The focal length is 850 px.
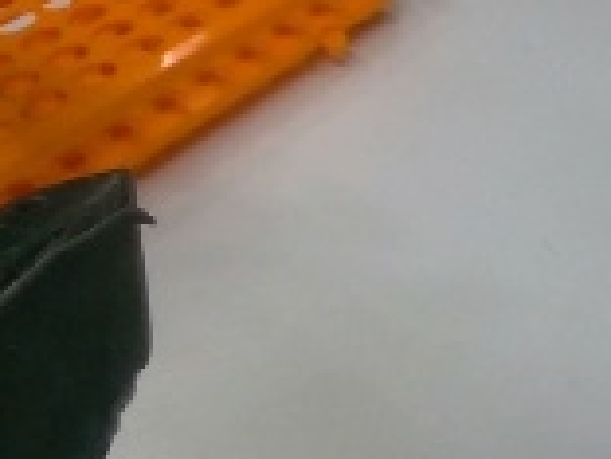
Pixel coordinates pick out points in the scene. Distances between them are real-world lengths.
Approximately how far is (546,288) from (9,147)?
0.20m

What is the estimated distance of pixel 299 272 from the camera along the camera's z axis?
12.65 inches

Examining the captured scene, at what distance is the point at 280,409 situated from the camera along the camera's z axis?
0.28 metres

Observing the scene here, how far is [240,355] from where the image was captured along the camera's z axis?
0.30 metres

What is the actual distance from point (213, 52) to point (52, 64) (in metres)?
0.07

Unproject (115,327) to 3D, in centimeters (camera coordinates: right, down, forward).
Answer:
(-1.7, 0.9, 8.6)

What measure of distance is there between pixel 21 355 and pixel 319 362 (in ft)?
0.73

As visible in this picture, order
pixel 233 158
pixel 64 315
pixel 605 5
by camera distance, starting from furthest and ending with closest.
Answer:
pixel 605 5 > pixel 233 158 > pixel 64 315

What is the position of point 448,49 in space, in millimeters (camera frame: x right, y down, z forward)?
(68, -86, 399)

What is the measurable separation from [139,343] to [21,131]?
26.3 cm

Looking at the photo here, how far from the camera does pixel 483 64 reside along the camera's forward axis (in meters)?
0.39

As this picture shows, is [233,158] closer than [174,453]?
No

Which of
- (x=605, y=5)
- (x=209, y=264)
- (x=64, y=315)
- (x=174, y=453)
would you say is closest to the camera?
(x=64, y=315)

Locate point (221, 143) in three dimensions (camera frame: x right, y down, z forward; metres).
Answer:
(-0.035, -0.038, 0.385)

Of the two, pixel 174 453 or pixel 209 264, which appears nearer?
pixel 174 453

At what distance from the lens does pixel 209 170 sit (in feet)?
1.23

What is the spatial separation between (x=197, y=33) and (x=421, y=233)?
0.12 metres

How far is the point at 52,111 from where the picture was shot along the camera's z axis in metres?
0.34

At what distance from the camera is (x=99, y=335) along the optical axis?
8.4 cm

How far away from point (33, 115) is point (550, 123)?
0.674 feet

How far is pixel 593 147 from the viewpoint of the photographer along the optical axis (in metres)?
0.33

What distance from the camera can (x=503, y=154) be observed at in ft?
1.12

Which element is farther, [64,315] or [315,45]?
[315,45]
